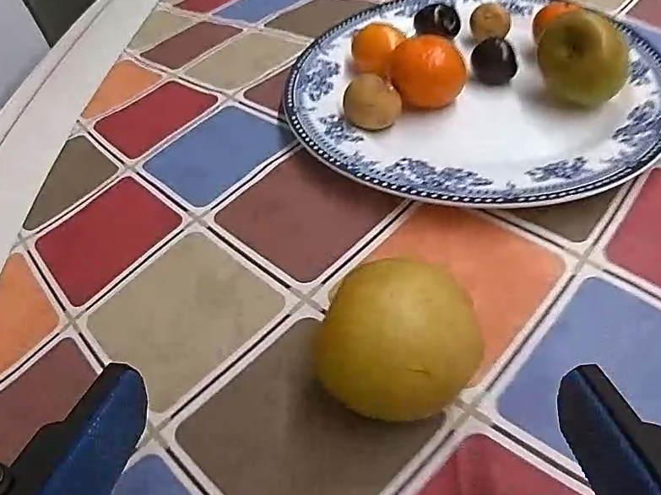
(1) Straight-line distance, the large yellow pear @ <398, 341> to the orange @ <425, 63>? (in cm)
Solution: 15.8
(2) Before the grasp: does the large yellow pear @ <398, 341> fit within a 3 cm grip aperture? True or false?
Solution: false
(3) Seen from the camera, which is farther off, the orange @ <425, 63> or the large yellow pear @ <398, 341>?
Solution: orange
